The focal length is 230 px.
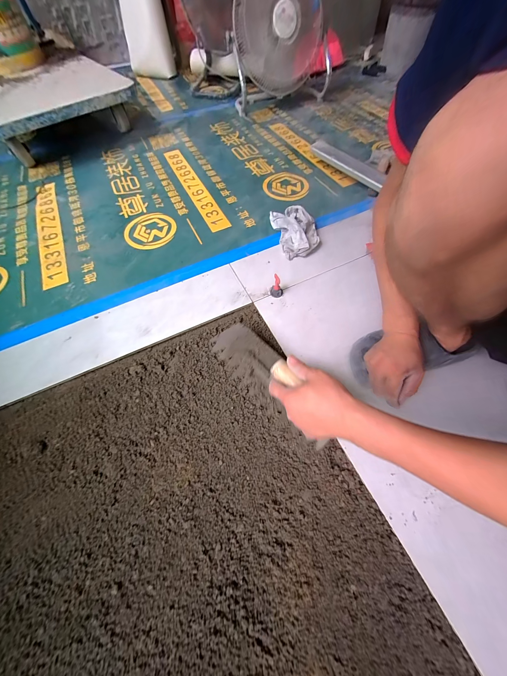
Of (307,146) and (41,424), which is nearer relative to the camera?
(41,424)

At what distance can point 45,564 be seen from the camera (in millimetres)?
355

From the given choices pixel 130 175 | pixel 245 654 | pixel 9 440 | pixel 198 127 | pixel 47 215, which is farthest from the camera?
pixel 198 127

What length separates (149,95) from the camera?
130.4 cm

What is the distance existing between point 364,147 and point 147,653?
1489mm

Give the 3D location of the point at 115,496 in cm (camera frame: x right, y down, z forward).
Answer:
(-23.9, 27.5, 39.6)

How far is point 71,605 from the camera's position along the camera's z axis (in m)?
0.335

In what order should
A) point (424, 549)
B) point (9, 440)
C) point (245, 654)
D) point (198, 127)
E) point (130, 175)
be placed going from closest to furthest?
point (245, 654) → point (424, 549) → point (9, 440) → point (130, 175) → point (198, 127)

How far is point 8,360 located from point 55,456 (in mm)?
268

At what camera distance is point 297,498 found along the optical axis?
38.9 centimetres

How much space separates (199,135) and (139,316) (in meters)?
0.967

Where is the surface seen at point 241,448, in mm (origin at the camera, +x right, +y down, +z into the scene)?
(-22, 206, 425)

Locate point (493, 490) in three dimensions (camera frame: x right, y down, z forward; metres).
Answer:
(0.206, 0.131, 0.195)

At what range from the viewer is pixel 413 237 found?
0.185 m

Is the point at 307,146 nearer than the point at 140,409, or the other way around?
the point at 140,409

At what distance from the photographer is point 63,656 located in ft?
1.022

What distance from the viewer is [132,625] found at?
325mm

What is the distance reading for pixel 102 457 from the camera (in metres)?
0.425

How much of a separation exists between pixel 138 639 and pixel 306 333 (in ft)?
1.843

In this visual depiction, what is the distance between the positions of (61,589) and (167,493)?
0.184 meters

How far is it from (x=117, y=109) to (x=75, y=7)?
1053mm

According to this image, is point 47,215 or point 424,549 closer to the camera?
point 424,549

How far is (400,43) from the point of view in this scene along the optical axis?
121.5 cm
